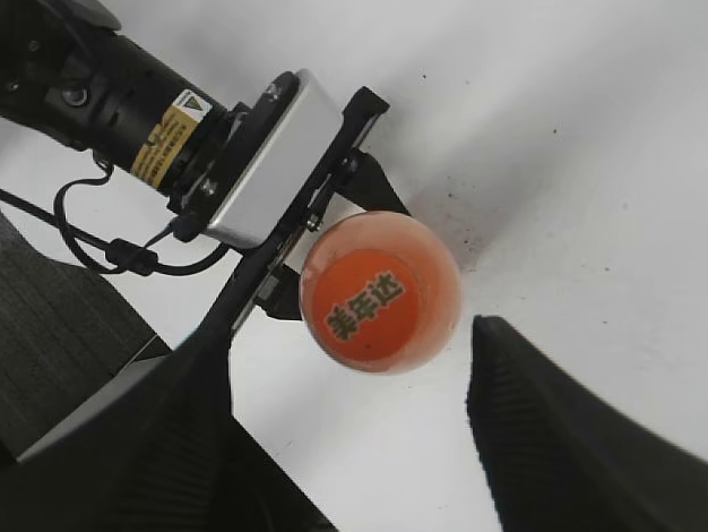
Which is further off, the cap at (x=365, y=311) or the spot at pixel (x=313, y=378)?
The spot at pixel (x=313, y=378) is farther.

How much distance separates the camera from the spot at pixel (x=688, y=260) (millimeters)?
372 millimeters or so.

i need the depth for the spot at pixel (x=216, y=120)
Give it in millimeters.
Close to 277 millimeters.

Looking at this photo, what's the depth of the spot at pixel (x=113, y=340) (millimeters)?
It's about 1202 millimeters away.

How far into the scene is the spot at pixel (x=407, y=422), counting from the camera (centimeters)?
Maybe 39.3 centimeters.

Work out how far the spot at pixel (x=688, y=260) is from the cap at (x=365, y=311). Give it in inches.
Estimated: 12.4 inches.

